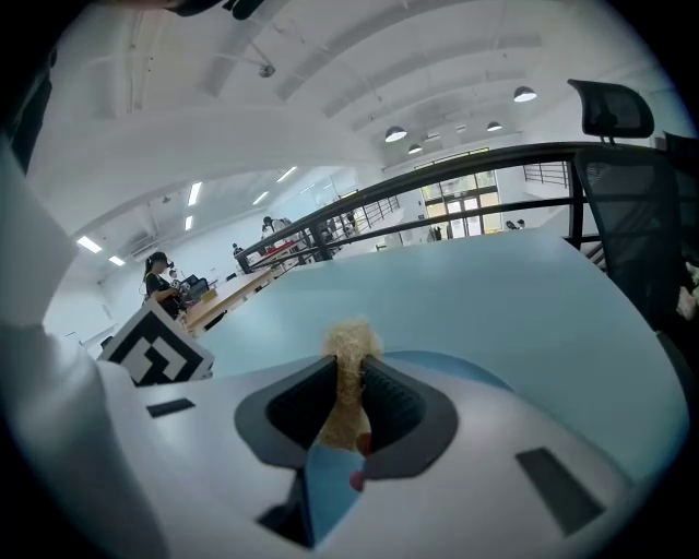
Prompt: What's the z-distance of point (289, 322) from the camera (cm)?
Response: Maybe 41.0cm.

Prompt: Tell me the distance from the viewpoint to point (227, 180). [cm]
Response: 384.9cm or so.

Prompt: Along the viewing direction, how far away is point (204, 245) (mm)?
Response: Point (204, 245) sits about 4336mm away.

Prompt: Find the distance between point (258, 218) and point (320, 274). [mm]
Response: Looks like 6572mm.

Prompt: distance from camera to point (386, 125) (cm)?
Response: 414.1cm.

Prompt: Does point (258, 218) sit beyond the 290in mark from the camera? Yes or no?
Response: no

